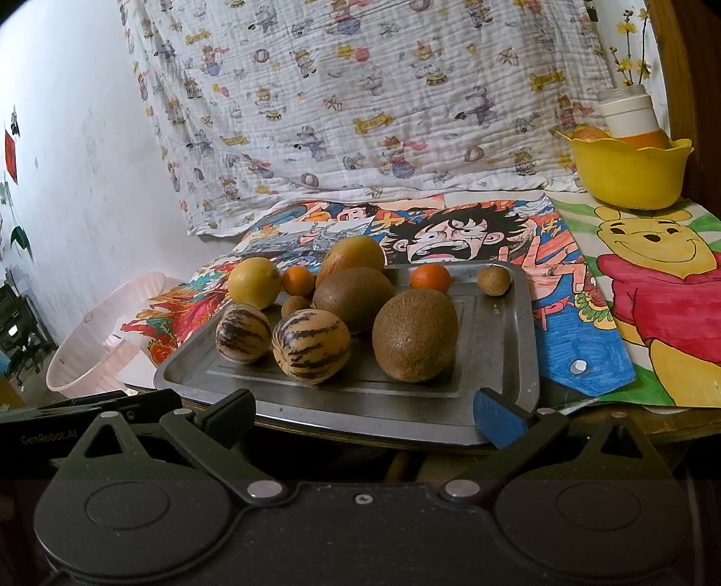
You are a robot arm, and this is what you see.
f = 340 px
Operator: Does the bowl @ [622, 176] have to move left or right to be centred horizontally in the picture?
a. right
b. left
Robot: b. left
Operator: Left or right: which way does the bowl @ [622, 176] travel to reach the lemon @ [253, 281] in this shot?
a. left
b. right
Robot: a. left
Operator: Imagine someone sliding the bowl @ [622, 176] over to the striped melon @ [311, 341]. Right or left, in the image?
a. left
b. right
Robot: a. left
Operator: Camera-relative depth: does the striped melon move closer or farther to get to the bowl @ [622, 176]?
a. closer
b. farther
Robot: b. farther
Operator: Thinking about the lemon, would the striped melon need to go farther away from the camera or closer to the camera to end up in the same spot?
a. closer
b. farther
Robot: b. farther
Operator: Is the striped melon too wide to fit in the gripper, which opens to 100 millimeters?
a. No
b. Yes
Robot: a. No
Operator: Which way must the bowl @ [622, 176] move to reach the tray @ [361, 401], left or right?
a. right
b. left
Robot: b. left
Operator: If the lemon were pushed to the tray @ [361, 401], would it move closer to the viewer or farther from the viewer?
a. farther
b. closer
Robot: b. closer
